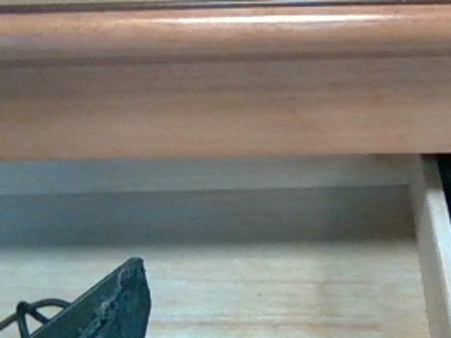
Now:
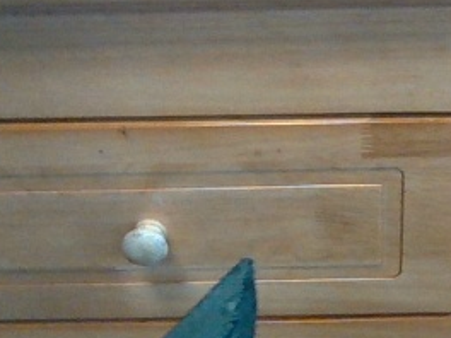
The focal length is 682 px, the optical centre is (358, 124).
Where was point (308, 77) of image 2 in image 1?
[303, 122]
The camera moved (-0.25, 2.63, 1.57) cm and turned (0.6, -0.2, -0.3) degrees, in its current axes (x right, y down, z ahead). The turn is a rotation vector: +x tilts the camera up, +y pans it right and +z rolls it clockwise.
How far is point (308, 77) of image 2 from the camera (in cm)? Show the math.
Same point in image 1: (303, 122)
Lens distortion: small
Corrected for the turn = (303, 122) rotated by (-0.6, 0.2, 0.3) degrees = (305, 129)
Parallax in y = 129 - 77 = 52 px
Pixels from centre = 129 - 124 = 5 px
Depth = (focal length × move down - pixels from centre × move ahead) / parallax = (682 × 2.63 - 5 × 1.57) / 52 = (1793.66 - 7.85) / 52 = 1785.81 / 52 = 34.3 cm
